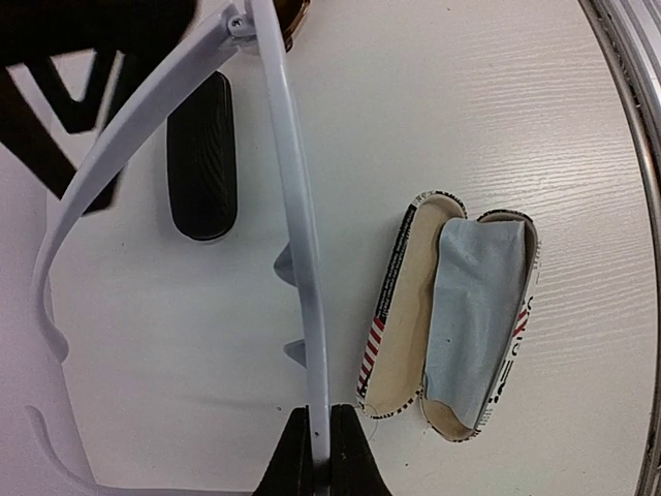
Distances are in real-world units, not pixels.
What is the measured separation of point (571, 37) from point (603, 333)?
24.4 cm

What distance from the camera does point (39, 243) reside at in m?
0.423

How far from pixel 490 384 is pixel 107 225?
1.357 feet

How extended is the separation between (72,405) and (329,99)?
54.2 cm

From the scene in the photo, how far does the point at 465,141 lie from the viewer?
0.800 ft

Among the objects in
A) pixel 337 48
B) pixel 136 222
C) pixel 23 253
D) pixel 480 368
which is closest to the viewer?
pixel 480 368

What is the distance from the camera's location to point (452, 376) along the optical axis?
0.221 m

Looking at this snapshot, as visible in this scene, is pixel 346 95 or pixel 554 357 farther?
pixel 346 95

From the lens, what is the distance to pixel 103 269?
0.366m

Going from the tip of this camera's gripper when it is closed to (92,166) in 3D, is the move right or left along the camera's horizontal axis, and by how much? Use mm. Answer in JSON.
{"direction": "left", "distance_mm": 70}

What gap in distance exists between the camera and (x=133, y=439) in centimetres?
35.3

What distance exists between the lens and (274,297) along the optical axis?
0.955 ft

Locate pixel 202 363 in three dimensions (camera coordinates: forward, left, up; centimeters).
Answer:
(31.5, 11.4, -11.7)

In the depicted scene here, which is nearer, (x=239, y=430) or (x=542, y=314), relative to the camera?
(x=542, y=314)

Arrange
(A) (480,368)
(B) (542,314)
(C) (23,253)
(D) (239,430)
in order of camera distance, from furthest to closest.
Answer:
1. (C) (23,253)
2. (D) (239,430)
3. (B) (542,314)
4. (A) (480,368)

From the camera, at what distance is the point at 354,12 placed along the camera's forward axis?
274mm

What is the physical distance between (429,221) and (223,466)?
1.028 ft

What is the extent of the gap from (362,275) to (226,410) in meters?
0.188

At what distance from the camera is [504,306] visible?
0.661ft

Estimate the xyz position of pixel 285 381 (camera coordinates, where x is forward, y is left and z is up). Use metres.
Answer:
(0.286, 0.030, -0.120)

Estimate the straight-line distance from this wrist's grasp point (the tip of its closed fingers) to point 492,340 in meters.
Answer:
0.156

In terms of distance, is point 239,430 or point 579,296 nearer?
point 579,296

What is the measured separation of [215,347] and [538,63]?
0.378 metres

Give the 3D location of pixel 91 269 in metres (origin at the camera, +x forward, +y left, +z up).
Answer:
(0.375, 0.287, -0.034)

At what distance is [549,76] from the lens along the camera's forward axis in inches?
8.66

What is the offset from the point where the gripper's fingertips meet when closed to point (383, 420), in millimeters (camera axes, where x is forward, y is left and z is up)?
(165, -51, -91)

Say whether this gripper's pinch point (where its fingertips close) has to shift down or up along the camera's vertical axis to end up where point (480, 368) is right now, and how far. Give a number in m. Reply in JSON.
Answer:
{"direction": "down", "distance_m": 0.029}
